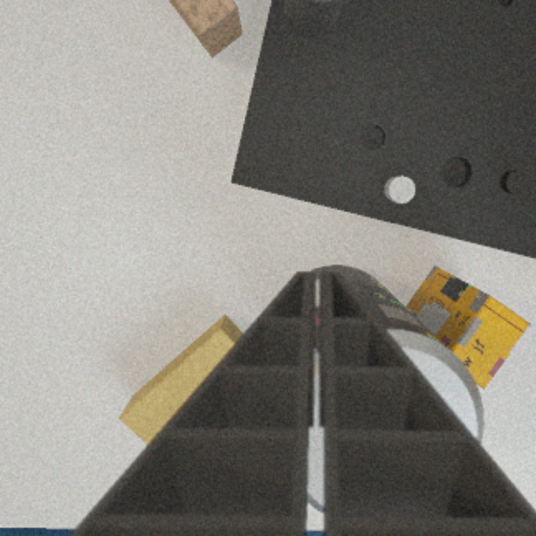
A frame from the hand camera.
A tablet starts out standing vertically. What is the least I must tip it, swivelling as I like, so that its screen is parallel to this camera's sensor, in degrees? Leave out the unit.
80
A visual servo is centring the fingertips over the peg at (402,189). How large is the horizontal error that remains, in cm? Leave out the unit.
6
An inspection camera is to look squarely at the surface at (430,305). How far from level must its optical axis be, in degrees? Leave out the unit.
0
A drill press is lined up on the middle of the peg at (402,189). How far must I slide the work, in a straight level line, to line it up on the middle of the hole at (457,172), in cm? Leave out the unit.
3
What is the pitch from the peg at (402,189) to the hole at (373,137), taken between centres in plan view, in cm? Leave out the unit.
3
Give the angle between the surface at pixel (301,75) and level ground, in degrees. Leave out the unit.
0
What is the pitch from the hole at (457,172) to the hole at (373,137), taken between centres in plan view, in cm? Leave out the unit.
5
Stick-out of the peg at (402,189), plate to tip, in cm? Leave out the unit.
1
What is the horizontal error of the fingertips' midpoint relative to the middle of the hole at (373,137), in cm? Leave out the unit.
6
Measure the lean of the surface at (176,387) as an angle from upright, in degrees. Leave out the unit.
90
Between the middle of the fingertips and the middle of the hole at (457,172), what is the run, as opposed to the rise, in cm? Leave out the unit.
9
